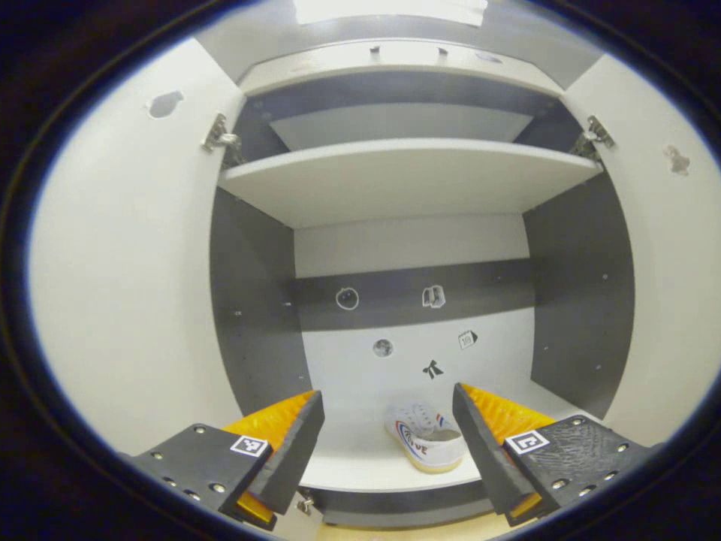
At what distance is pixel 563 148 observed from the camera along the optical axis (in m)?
0.226

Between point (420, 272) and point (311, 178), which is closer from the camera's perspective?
point (311, 178)

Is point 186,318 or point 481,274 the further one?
point 481,274

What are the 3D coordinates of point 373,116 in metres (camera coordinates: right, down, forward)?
(0.014, -0.293, 0.323)

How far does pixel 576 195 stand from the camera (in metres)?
0.248

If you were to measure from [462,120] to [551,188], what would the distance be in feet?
0.673

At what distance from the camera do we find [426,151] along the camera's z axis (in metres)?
0.218

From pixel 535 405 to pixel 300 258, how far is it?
583 millimetres

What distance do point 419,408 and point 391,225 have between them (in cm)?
41.1

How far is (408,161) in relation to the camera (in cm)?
24.2

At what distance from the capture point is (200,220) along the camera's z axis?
7.45 inches

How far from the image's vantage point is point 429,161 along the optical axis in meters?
0.240

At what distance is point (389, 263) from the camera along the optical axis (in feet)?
1.487

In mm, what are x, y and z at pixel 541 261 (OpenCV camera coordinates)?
(358, -21, 379)

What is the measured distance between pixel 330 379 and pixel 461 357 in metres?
0.273

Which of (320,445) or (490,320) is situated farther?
(490,320)

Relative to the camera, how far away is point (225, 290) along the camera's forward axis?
0.802 ft
